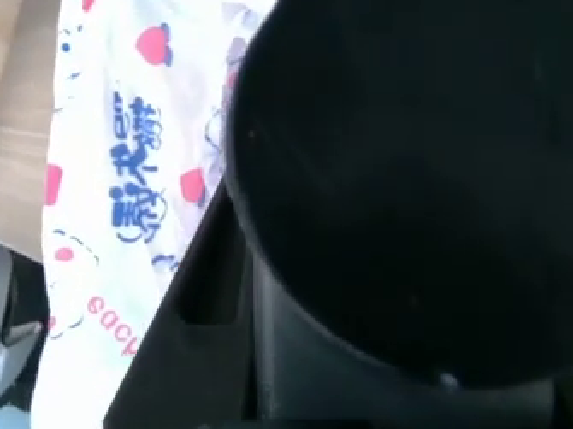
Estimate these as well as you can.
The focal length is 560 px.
Operator: Depth to the surface at <211, 19>, please. Use metres.
Robot: 0.41
Operator: which one is more distant the surface at <14, 390> or the point at pixel <137, 183>
Robot: surface at <14, 390>
Operator: If you stretched a string from the point at pixel <137, 183> straight to the surface at <187, 170>, how long would it be? Use metres.
Robot: 0.04
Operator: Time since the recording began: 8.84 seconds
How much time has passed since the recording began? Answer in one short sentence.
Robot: 8.84 seconds have passed since the recording began.
Operator: Which one's nearer, the surface at <159, 26> or the surface at <197, 359>?
Robot: surface at <197, 359>
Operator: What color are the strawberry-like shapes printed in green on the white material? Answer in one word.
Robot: Pink
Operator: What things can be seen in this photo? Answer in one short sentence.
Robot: There is a white printed sheet or bag, a large dark rounded object, dark angular parts, and a light brown surface.
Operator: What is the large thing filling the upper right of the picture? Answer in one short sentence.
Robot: It is a dark object with a smooth, rounded edge.
